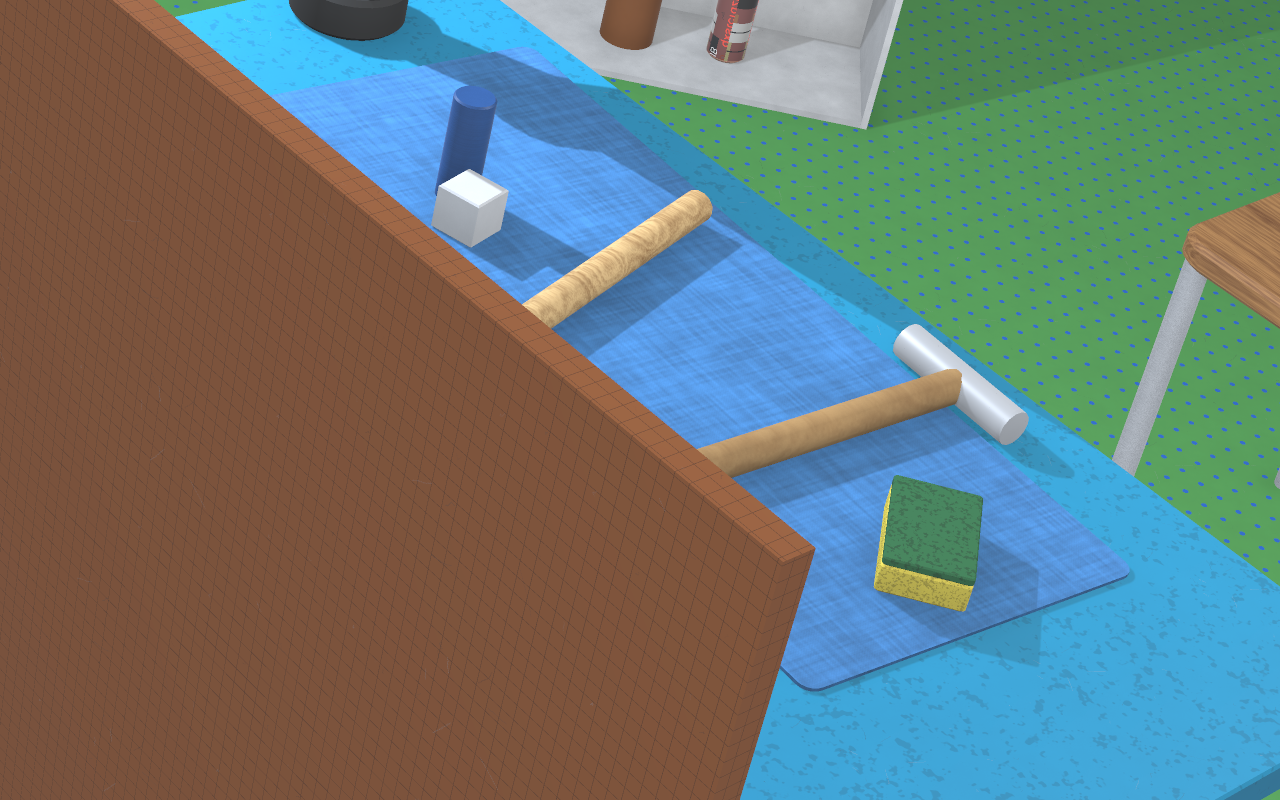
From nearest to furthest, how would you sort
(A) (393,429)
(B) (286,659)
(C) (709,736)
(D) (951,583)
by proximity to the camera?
(C) (709,736), (A) (393,429), (B) (286,659), (D) (951,583)

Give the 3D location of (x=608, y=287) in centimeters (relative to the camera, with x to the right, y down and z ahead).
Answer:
(-2.2, -7.8, 217.7)

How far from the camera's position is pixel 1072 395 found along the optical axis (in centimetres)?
377.4

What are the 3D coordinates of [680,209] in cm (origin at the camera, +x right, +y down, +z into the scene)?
(2.9, -13.6, 224.9)

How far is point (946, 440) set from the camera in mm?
2128

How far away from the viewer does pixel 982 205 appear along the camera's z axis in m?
4.094

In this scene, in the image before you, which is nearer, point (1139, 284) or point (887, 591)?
point (887, 591)

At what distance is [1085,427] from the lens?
12.217 ft

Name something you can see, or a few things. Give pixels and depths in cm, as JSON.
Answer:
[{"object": "hammer", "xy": [880, 410], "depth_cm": 210.6}, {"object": "block", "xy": [469, 208], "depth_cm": 218.4}]

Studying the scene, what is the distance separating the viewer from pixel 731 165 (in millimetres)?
4046

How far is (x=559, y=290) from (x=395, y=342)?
64.0cm

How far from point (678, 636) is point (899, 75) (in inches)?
118.26

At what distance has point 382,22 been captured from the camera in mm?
2401

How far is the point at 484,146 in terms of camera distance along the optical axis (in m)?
2.216

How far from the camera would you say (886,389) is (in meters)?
2.124

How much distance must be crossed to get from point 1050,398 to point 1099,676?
1.820 metres

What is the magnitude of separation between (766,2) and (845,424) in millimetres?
2306
